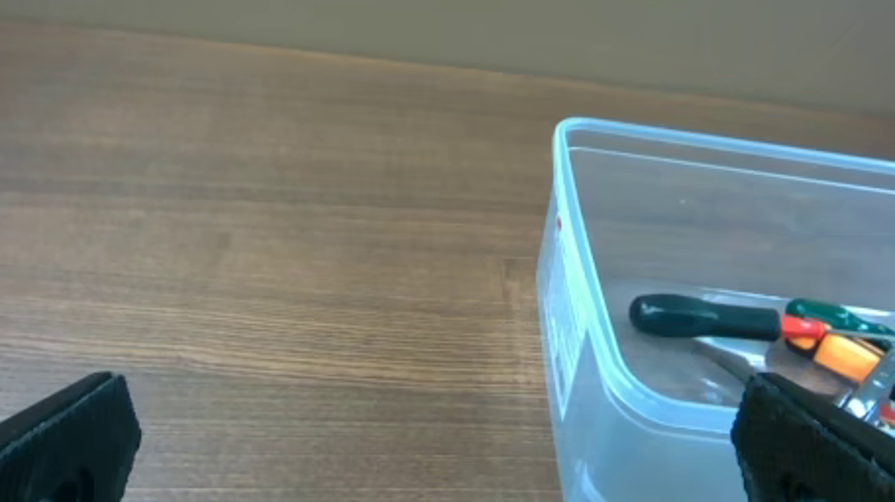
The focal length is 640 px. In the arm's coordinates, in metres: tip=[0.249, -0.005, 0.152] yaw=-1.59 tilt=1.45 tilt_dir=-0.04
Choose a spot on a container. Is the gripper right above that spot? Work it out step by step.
Container: at (735, 222)
Going straight down, the gripper lands: below the image
Offset right in the image ≈ 0.183 m
Offset up in the image ≈ 0.225 m
Image right, in the arm's axes = (cos(yaw), sin(yaw)) = (cos(-1.59), sin(-1.59)) = (-0.019, -1.000)
Image up, in the arm's axes = (-sin(yaw), cos(yaw)) = (1.000, -0.019)
Move = offset right · image right + offset up · image up = 0.183 · (-0.019, -1.000) + 0.225 · (1.000, -0.019) = (0.222, -0.187) m
Target = tip + move = (0.249, -0.005) + (0.222, -0.187) = (0.471, -0.192) m
Distance to move = √(0.222² + (-0.187)²) = 0.290 m
Lined up (within 0.02 m)? 0.290 ≥ 0.02, so no
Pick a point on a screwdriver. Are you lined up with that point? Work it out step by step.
Screwdriver: at (668, 314)
Going straight down, the gripper lands: below the image
Offset right in the image ≈ 0.142 m
Offset up in the image ≈ 0.180 m
Image right, in the arm's axes = (cos(yaw), sin(yaw)) = (cos(-1.59), sin(-1.59)) = (-0.019, -1.000)
Image up, in the arm's axes = (-sin(yaw), cos(yaw)) = (1.000, -0.019)
Move = offset right · image right + offset up · image up = 0.142 · (-0.019, -1.000) + 0.180 · (1.000, -0.019) = (0.177, -0.145) m
Target = tip + move = (0.249, -0.005) + (0.177, -0.145) = (0.426, -0.150) m
Distance to move = √(0.177² + (-0.145)²) = 0.229 m
Lined up (within 0.02 m)? 0.229 ≥ 0.02, so no
